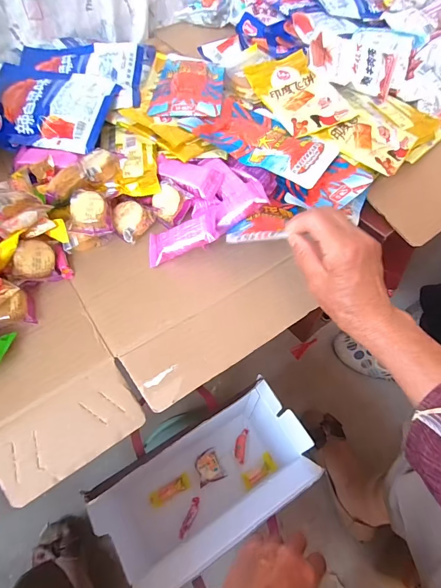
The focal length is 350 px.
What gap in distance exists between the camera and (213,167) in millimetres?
444

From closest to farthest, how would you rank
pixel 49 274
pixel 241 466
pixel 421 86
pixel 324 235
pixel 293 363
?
pixel 324 235
pixel 49 274
pixel 421 86
pixel 241 466
pixel 293 363

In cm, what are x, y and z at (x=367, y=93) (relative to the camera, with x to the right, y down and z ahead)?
(22.0, -29.8, 52.7)

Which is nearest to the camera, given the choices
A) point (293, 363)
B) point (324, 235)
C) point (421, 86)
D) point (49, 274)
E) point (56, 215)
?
point (324, 235)

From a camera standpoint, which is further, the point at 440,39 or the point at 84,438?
the point at 440,39

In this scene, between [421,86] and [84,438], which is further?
[421,86]

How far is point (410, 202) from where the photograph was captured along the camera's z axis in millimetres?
486

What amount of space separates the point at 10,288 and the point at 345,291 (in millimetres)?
334

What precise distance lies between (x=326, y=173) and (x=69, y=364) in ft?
1.26

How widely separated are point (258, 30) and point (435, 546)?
32.34 inches

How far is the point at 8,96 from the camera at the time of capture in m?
0.49

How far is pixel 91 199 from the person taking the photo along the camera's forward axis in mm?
403

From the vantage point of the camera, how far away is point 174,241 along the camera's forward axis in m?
0.40

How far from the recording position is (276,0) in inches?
25.65

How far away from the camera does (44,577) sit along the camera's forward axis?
0.48 metres

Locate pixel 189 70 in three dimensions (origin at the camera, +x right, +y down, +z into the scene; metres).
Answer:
(-0.047, -0.338, 0.535)

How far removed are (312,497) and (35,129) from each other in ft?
2.63

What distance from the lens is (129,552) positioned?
0.61 meters

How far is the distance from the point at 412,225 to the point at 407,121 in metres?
0.17

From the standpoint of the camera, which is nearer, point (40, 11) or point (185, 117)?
point (185, 117)

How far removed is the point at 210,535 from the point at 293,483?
0.12 m

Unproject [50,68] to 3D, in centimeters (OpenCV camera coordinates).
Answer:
(-24.5, -32.6, 51.1)

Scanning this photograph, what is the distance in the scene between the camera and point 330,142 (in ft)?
1.56
